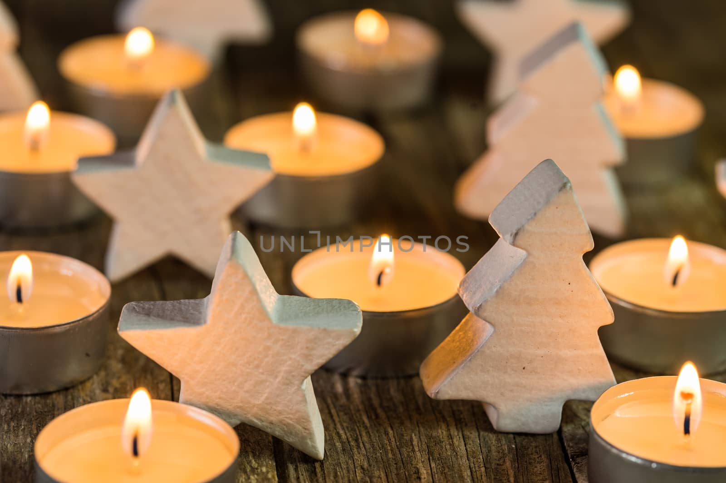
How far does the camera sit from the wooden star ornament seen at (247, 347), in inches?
12.2 in

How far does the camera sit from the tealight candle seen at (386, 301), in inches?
14.2 in

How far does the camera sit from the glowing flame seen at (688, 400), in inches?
12.2 in

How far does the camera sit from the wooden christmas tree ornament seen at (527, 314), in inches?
12.5 in

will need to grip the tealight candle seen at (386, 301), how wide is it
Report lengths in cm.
3.8 cm

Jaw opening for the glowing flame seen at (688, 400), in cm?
0.6 cm

